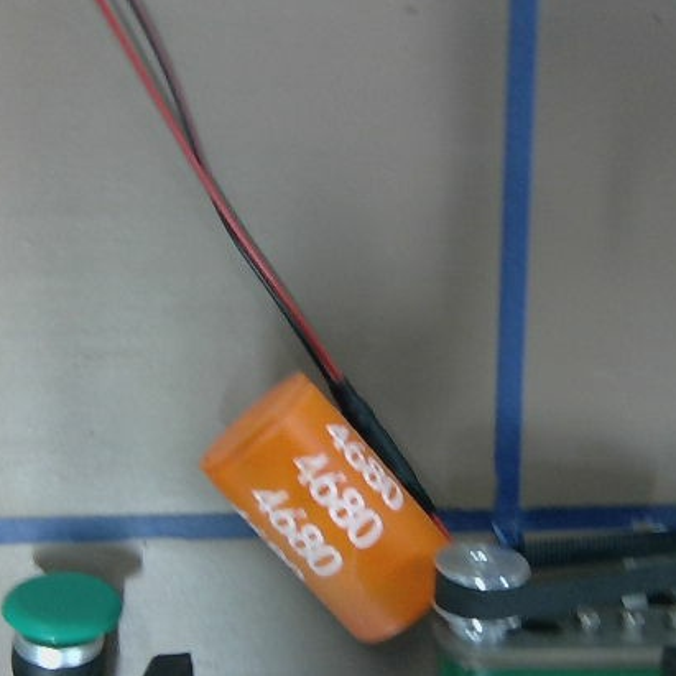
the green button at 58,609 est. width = 37 mm
